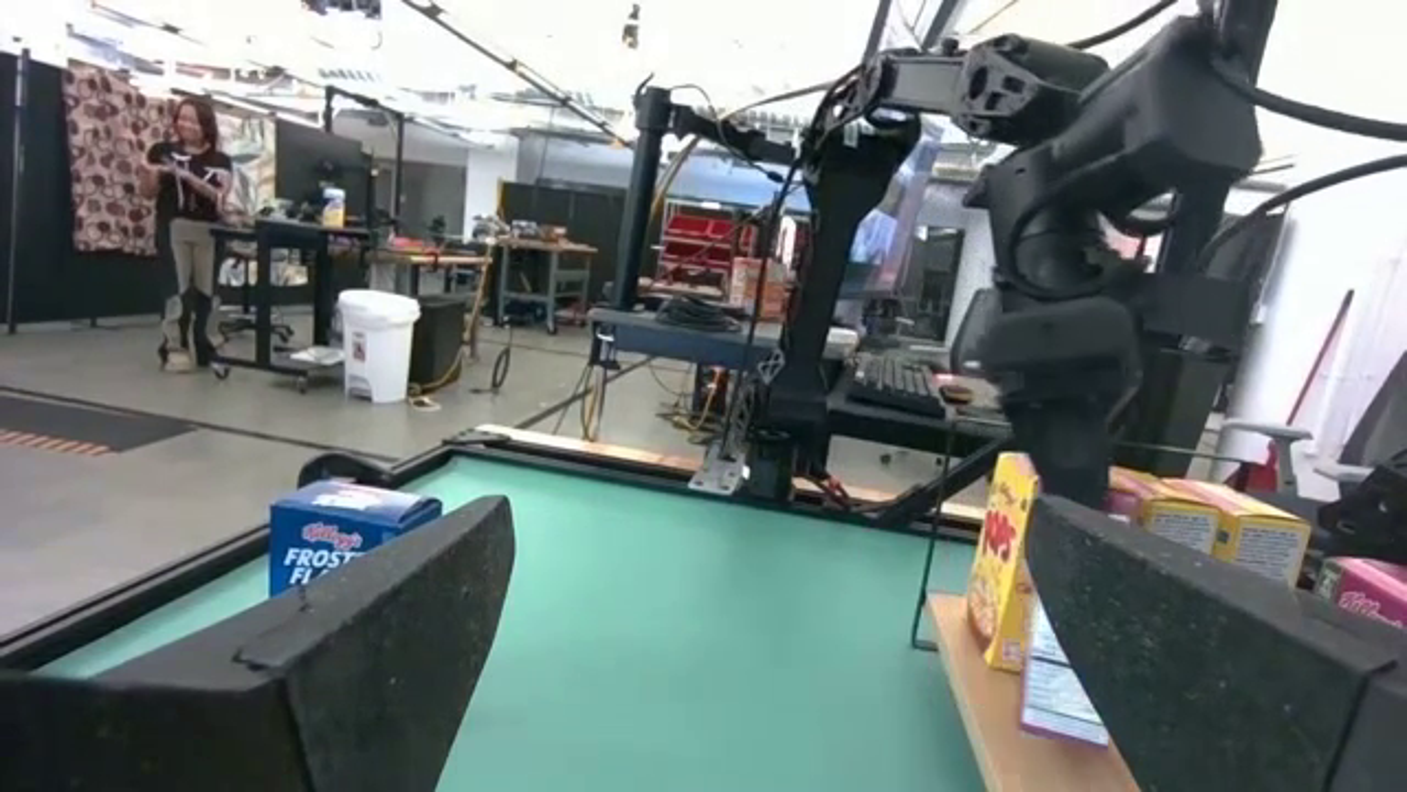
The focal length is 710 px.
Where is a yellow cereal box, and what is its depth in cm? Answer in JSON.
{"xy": [999, 586], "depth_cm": 45.3}
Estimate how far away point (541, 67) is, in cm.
556.0
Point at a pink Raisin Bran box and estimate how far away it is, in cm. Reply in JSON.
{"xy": [1359, 584], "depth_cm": 31.6}
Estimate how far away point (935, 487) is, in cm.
81.8
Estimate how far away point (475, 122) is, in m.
5.76
